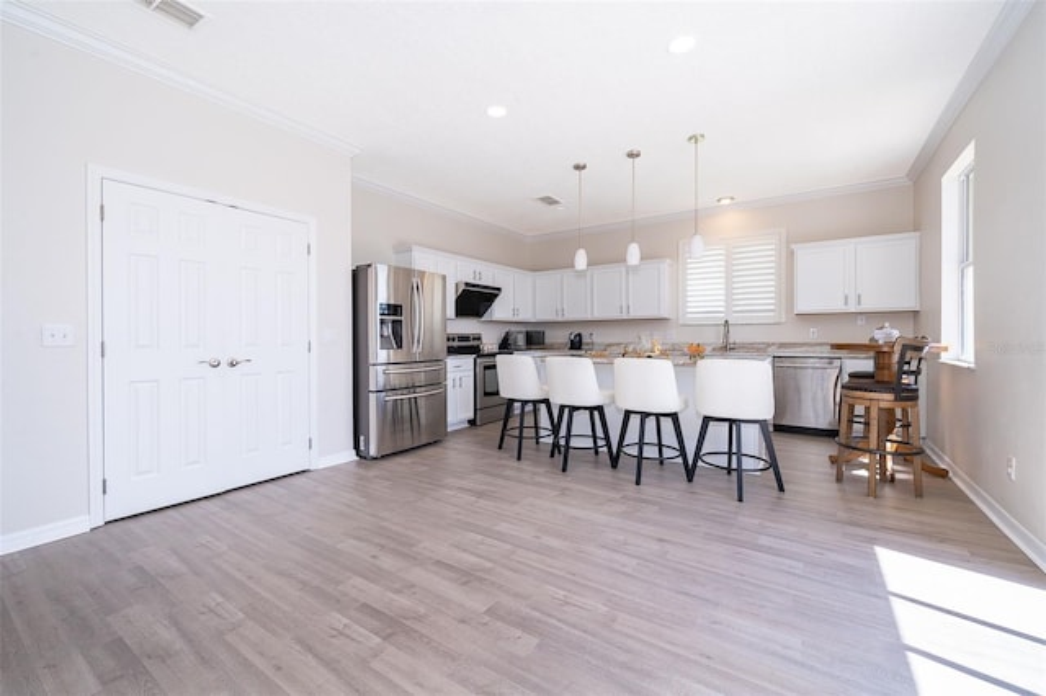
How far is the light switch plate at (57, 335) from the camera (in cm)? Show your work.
Opposite edges: (40, 335), (74, 335)
Real size ≈ 18.5 cm
Apparent size = 74 − 40 = 34 px
Focal length ≈ 460 px
Depth = focal length × real size ÷ apparent size = 460 × 18.5 ÷ 34 = 250.3 cm
